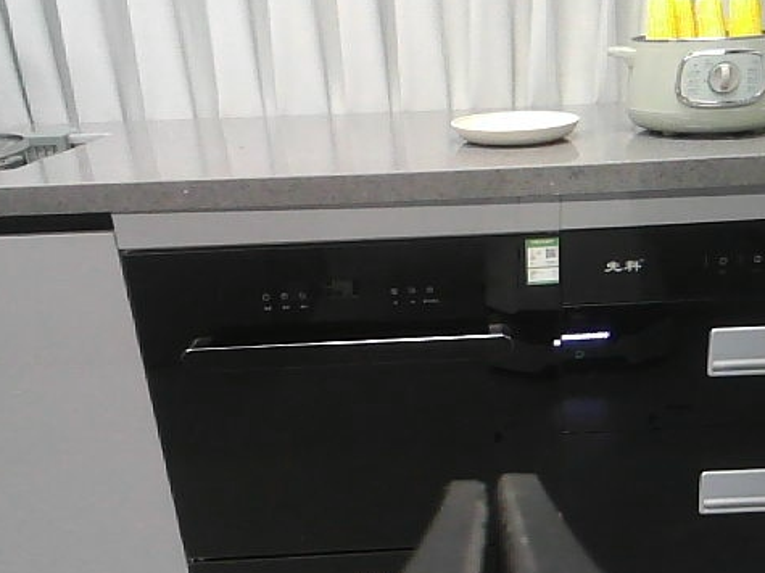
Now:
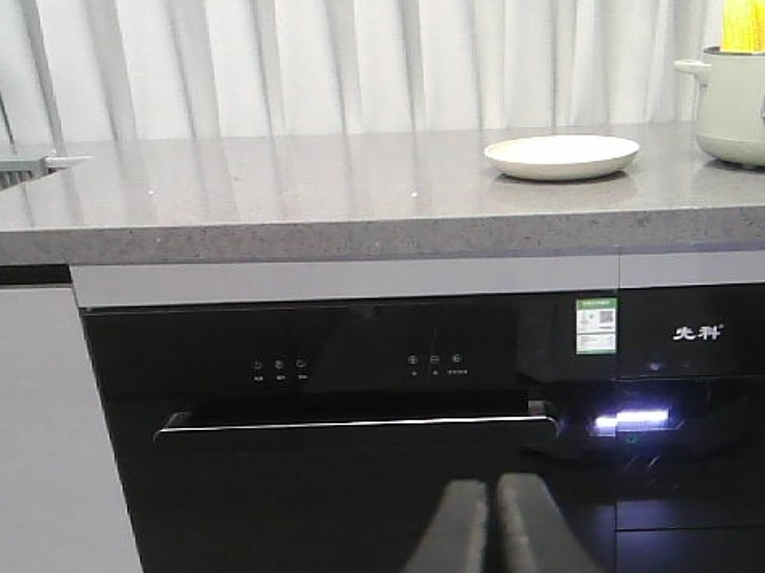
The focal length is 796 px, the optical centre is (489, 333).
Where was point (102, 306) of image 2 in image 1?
[138, 248]
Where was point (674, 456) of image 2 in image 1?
[610, 369]
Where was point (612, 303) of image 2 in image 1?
[555, 242]
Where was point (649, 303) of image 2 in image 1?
[584, 241]
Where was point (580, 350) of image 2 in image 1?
[530, 281]
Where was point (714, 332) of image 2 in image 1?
[636, 265]
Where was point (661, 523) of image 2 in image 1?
[600, 427]
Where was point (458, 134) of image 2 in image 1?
[430, 113]
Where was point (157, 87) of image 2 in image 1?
[162, 74]
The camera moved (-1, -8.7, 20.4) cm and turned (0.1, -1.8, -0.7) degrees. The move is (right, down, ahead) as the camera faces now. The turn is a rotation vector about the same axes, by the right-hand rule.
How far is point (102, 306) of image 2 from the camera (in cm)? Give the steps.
Match in image 1: (138, 248)
Lens distortion: small
With the camera's turn undone = (138, 248) rotated by (-0.1, 1.8, 0.7) degrees = (169, 246)
Shift in x = 169 - 102 = 67 px
Pixels from centre = 169 - 489 = -320 px
Depth = (focal length × move right - pixels from centre × move ahead) / shift = (796 × (-1) - (-320) × 20.4) / 67 = (-796 - (-6528)) / 67 = 5732 / 67 = 85.6 cm
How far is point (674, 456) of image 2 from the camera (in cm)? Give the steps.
Match in image 1: (610, 369)
Lens distortion: small
With the camera's turn undone = (610, 369) rotated by (-0.1, 1.8, 0.7) degrees = (635, 372)
Shift in y = 372 - 456 = -84 px
Pixels from centre = 372 - 333 = 39 px
Depth = (focal length × move down - pixels from centre × move ahead) / shift = (796 × (-8.7) - 39 × 20.4) / (-84) = (-6925.2 - 795.6) / (-84) = -7720.8 / (-84) = 91.9 cm
